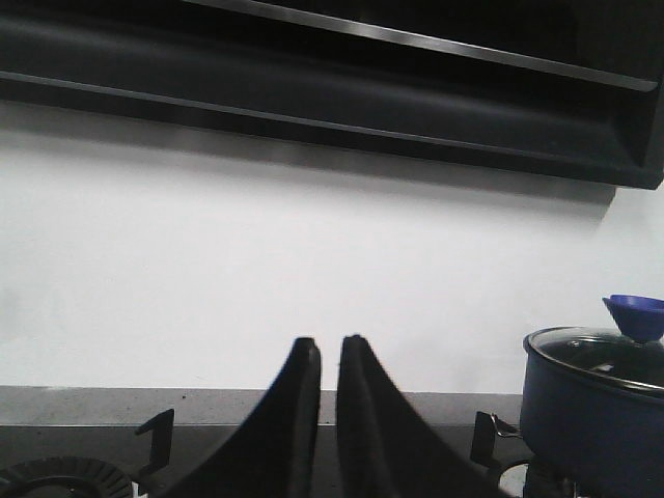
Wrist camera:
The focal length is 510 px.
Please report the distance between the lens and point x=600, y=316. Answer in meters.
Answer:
0.722 m
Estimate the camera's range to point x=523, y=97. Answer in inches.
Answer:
24.3 in
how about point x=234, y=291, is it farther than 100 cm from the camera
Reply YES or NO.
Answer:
NO
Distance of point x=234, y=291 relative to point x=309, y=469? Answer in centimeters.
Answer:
56.2 cm
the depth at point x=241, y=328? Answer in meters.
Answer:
0.625 m
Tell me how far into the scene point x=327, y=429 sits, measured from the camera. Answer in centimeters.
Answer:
54.3 cm
